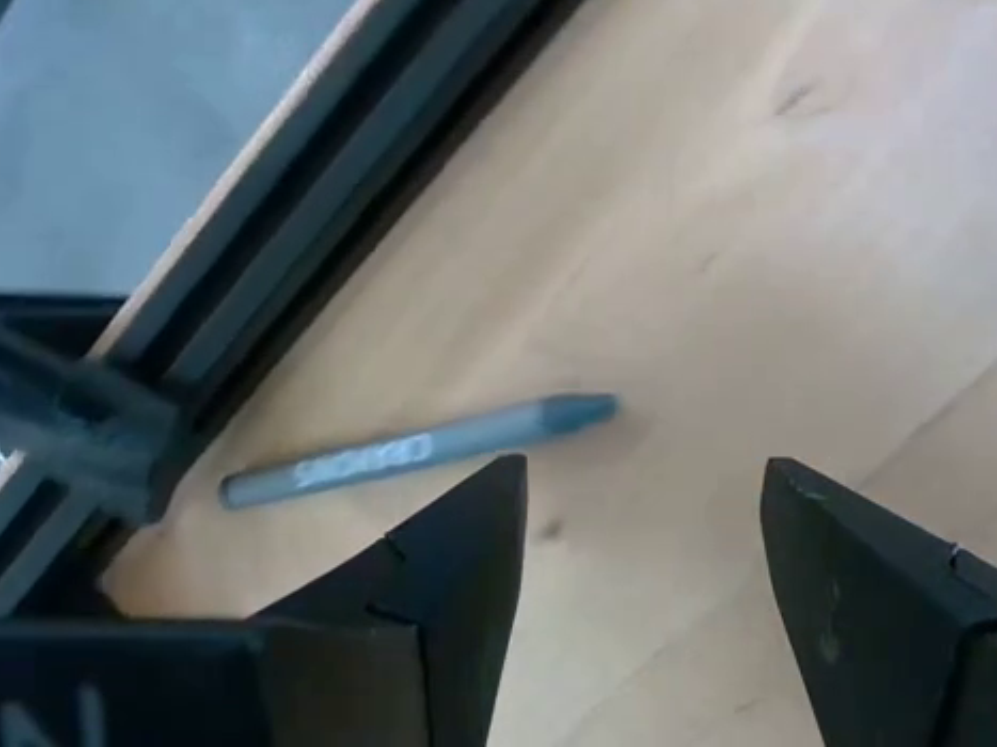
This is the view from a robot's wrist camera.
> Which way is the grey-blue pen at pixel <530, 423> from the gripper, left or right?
left
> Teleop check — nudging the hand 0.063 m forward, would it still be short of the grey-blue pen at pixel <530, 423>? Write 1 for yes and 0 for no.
0
